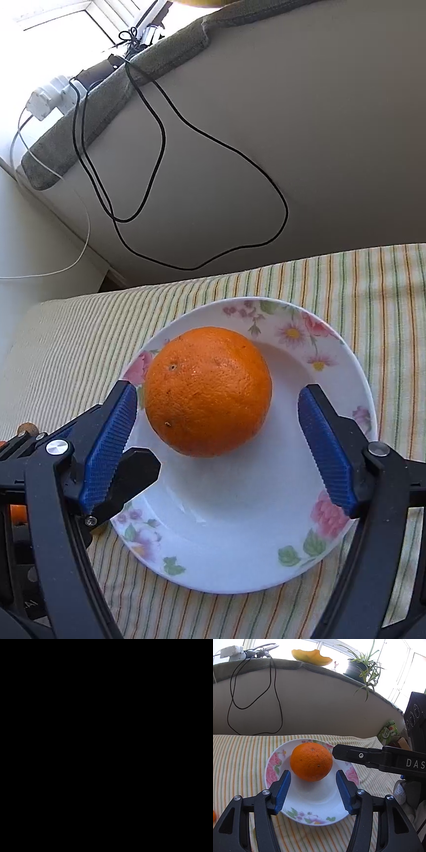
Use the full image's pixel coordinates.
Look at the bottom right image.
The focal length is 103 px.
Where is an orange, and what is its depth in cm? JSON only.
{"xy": [311, 761], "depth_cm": 15.8}
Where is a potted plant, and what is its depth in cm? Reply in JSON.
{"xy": [364, 669], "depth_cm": 31.1}
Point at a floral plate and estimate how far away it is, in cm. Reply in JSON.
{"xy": [315, 812], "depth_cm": 13.7}
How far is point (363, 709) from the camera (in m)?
0.51
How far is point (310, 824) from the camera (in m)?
0.11
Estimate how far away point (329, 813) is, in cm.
13.6
